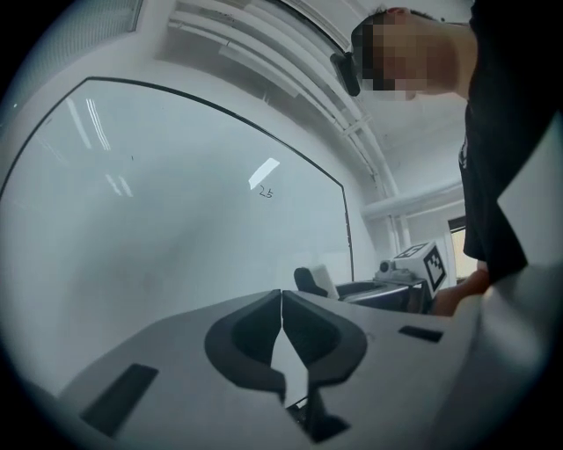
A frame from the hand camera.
- Depth to the whiteboard at <175, 202>, please.
- It's about 20.8 cm away.
- What is the distance between the camera and pixel <173, 160>?
- Approximately 21.7 cm.
- Which is closer: pixel <219, 268>, pixel <376, 295>?
- That's pixel <376, 295>.
- What's the depth to pixel <385, 164>?
- Estimated at 156.9 cm.
- I need to know which is nearer the camera, pixel <260, 128> or pixel <360, 268>.
- Pixel <260, 128>, it seems.
- How far off is the whiteboard at <175, 202> from pixel <260, 128>?
- It comes to 38.0 cm.
- I need to know if pixel <255, 112> is closer than 70 cm to the camera.
- No.
